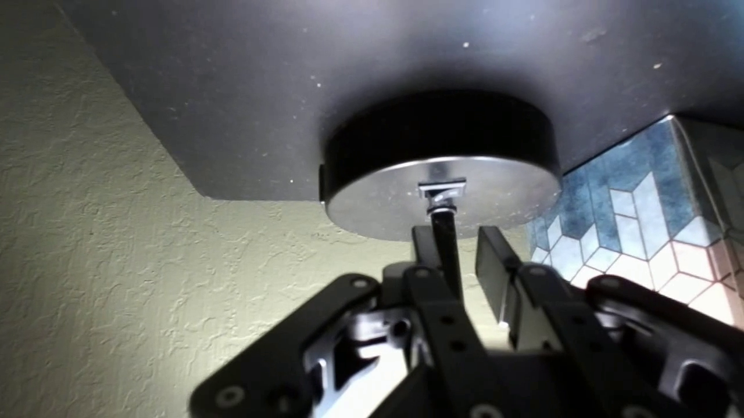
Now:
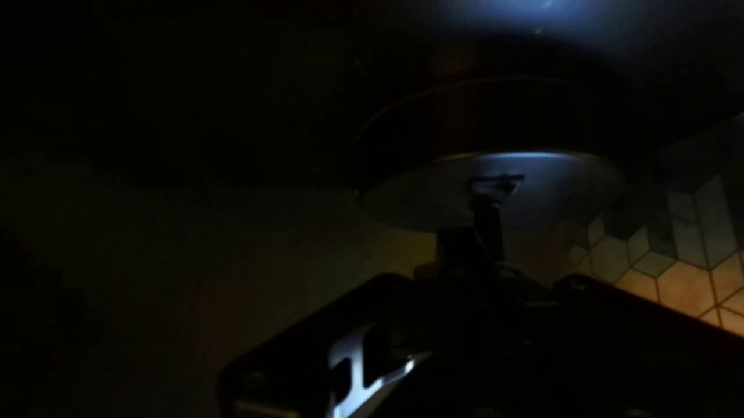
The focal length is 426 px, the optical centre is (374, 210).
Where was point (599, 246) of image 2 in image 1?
[557, 246]
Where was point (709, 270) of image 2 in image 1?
[647, 261]
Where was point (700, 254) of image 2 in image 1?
[639, 247]
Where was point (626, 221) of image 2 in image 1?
[578, 221]
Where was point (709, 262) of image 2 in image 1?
[648, 254]
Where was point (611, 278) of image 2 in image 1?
[568, 276]
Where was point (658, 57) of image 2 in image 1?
[577, 69]
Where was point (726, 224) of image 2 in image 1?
[659, 218]
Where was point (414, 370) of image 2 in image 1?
on the gripper
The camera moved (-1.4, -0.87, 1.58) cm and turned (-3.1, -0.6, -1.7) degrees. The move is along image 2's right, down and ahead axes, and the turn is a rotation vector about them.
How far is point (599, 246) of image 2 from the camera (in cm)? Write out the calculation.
Same point in image 1: (557, 246)
Lens distortion: small
Corrected for the turn = (557, 246) rotated by (3.1, 0.6, 1.7) degrees = (561, 228)
Disparity in x = 561 - 599 = -38 px
Pixels from centre = 561 - 374 = 187 px
Depth = (focal length · move right - pixels from centre · move ahead) / disparity = (426 · (-1.4) - 187 · 1.58) / (-38) = (-596.4 - 295.46) / (-38) = -891.86 / (-38) = 23.5 cm
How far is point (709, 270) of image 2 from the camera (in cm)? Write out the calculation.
Same point in image 1: (647, 261)
Lens distortion: small
Corrected for the turn = (647, 261) rotated by (3.1, 0.6, 1.7) degrees = (651, 246)
Disparity in x = 651 - 709 = -58 px
Pixels from centre = 651 - 374 = 277 px
Depth = (focal length · move right - pixels from centre · move ahead) / disparity = (426 · (-1.4) - 277 · 1.58) / (-58) = (-596.4 - 437.66) / (-58) = -1034.06 / (-58) = 17.8 cm
